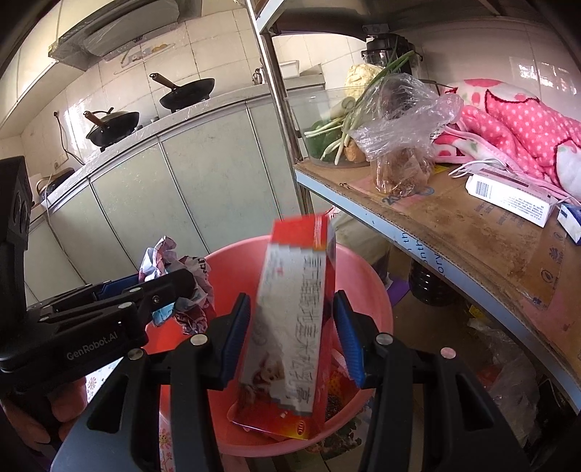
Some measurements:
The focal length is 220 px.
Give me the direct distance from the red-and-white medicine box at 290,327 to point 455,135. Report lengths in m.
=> approx 0.41 m
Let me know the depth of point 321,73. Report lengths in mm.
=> Roughly 828 mm.
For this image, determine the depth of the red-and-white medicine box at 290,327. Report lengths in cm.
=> I'd estimate 11 cm.
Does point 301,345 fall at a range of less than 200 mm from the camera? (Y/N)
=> Y
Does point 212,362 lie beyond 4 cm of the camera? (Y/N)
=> Y
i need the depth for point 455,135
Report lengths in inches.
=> 11 in from the camera.
